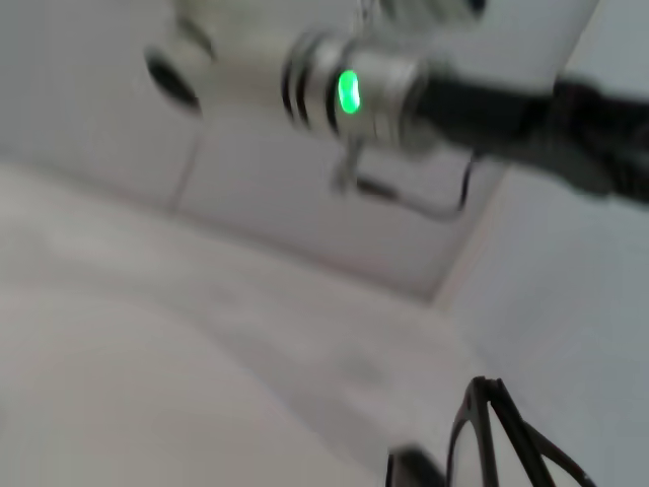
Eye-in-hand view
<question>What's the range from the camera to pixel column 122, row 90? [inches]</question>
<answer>23.6 in</answer>
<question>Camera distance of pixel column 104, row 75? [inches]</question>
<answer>23.2 in</answer>
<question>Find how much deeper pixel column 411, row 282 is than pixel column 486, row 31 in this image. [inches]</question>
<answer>4.2 in</answer>
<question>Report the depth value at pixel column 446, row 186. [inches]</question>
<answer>29.6 in</answer>
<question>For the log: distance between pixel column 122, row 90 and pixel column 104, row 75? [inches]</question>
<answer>0.8 in</answer>
